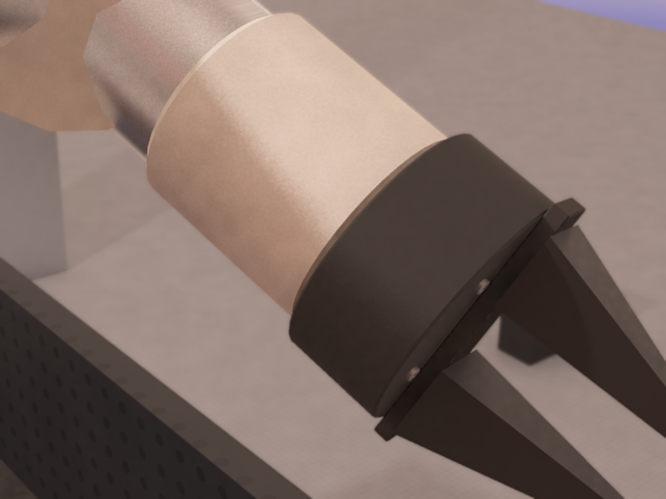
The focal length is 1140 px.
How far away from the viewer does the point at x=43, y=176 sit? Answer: 233 cm.
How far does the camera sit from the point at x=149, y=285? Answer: 238 cm.
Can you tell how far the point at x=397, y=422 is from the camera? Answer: 35 cm.
